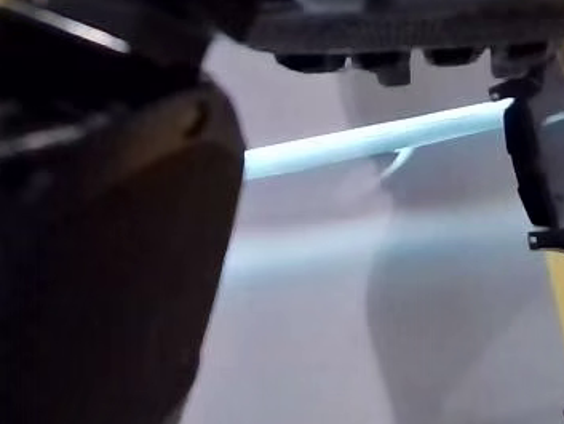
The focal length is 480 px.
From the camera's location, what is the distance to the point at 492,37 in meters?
0.071

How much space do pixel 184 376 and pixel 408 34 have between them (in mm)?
66

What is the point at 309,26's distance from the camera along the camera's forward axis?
69 millimetres

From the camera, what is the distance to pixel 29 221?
2.03 inches

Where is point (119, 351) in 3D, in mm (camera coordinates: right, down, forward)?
(-20, 18, 69)

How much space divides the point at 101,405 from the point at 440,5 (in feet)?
0.226

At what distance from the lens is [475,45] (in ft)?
0.250

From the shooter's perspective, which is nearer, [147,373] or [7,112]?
[7,112]

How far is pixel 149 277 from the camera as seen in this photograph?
0.069 meters

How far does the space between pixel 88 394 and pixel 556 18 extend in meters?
0.081

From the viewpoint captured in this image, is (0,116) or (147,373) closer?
(0,116)

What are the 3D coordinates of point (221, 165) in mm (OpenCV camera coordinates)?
(-8, -7, 72)

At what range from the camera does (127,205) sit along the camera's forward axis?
0.060 meters

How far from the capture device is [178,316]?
0.078 meters

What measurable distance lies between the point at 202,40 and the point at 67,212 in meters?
0.026

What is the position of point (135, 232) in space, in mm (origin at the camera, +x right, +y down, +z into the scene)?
(-17, 2, 63)

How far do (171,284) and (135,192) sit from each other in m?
0.018

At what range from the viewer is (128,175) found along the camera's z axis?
0.059m

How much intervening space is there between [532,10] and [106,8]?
5.5 centimetres

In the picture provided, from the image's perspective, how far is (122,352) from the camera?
0.070 m
